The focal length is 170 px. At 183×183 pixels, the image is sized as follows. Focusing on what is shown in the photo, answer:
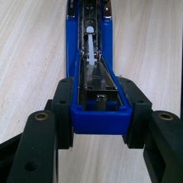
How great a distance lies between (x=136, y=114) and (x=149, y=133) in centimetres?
1.0

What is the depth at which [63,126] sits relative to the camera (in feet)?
0.254

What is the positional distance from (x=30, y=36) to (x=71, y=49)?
0.221 feet

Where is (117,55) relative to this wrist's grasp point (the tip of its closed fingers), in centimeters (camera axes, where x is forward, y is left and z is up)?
(8.7, -2.6, 4.5)

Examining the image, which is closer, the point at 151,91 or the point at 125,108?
the point at 125,108

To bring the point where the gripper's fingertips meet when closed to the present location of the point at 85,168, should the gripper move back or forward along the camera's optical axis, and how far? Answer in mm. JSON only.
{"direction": "forward", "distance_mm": 40}

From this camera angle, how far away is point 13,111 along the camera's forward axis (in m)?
0.169

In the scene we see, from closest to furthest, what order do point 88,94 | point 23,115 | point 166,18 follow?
point 88,94, point 23,115, point 166,18

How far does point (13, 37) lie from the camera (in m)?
0.203

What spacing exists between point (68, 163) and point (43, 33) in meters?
0.155

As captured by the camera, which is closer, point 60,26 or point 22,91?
point 22,91

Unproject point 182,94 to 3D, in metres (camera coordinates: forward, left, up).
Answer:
(0.204, -0.110, -0.003)

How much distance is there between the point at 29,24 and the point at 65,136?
0.183 m

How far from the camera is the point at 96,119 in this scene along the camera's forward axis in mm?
76

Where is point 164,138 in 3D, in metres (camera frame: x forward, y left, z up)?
(0.062, -0.027, -0.017)

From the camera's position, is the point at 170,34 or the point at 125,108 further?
the point at 170,34

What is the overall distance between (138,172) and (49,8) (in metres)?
0.223

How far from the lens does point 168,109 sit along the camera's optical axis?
0.580 feet

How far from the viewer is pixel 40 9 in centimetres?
22.1

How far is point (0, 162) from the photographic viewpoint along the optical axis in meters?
0.061

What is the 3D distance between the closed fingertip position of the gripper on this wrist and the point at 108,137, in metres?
0.068

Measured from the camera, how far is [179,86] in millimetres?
186

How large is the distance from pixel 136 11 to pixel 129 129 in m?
0.197

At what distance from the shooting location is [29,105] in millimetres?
172

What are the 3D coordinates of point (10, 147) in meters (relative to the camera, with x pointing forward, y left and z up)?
(0.065, 0.033, -0.023)

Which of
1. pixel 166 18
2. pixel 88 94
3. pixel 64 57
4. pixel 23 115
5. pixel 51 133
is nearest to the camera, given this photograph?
pixel 51 133

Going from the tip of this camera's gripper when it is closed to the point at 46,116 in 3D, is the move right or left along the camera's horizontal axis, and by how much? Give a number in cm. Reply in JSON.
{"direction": "left", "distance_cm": 2.4}
